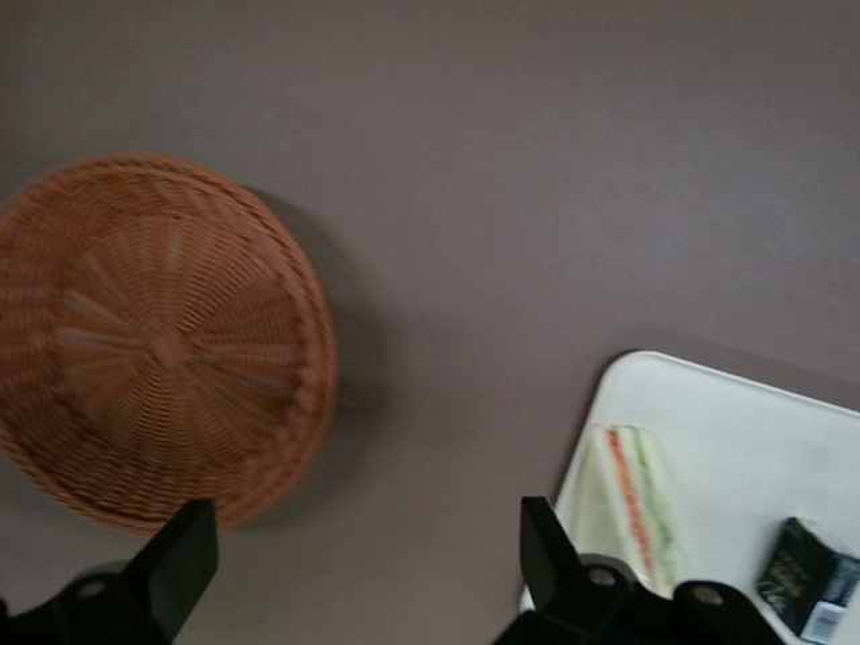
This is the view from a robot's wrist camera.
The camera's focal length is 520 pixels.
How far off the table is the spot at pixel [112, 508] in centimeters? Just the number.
5.1
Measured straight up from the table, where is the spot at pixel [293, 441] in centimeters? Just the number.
3.9
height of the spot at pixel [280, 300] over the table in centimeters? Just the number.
1.6
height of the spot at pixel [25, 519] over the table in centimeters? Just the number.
0.0
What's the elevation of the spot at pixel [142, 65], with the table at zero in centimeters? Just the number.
0.0
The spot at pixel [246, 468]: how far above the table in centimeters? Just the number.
2.8
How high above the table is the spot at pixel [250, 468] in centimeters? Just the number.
2.9
